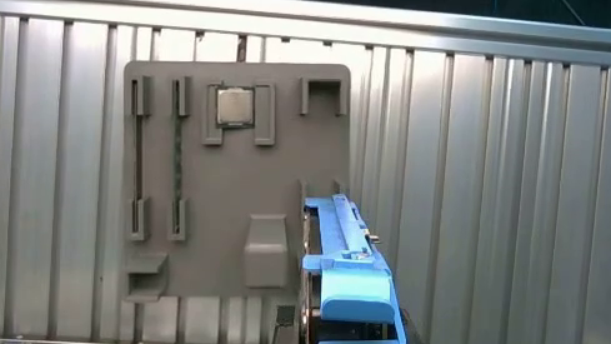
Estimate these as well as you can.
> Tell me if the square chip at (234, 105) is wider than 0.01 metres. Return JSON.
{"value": true}
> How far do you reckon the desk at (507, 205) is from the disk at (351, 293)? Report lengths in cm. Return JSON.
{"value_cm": 41.3}
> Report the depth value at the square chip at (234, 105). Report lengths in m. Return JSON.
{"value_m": 0.446}
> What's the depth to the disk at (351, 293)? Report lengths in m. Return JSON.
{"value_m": 0.114}
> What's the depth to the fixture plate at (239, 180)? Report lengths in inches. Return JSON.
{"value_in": 18.0}
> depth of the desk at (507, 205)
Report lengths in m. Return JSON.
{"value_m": 0.485}
